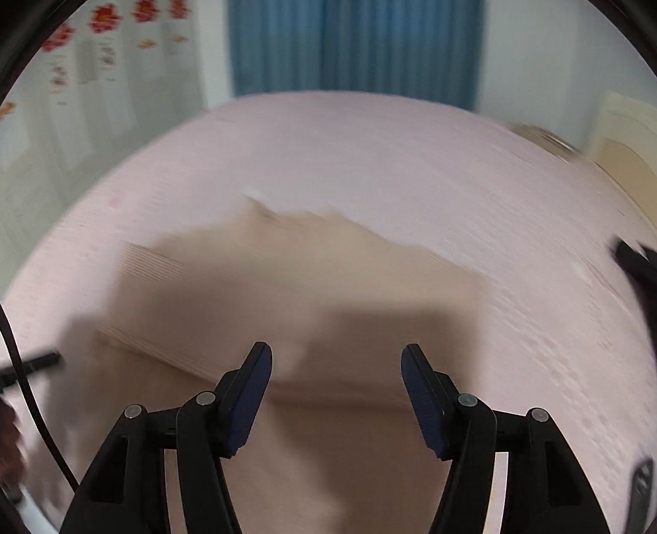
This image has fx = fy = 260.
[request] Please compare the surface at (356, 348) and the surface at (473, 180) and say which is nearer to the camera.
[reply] surface at (356, 348)
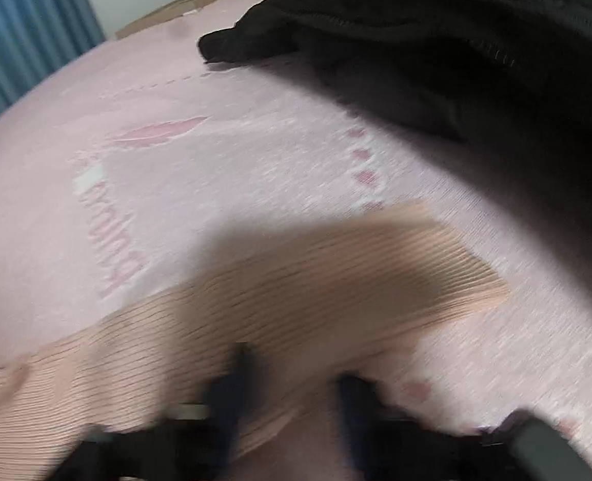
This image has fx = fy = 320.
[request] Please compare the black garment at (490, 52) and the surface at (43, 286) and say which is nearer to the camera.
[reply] black garment at (490, 52)
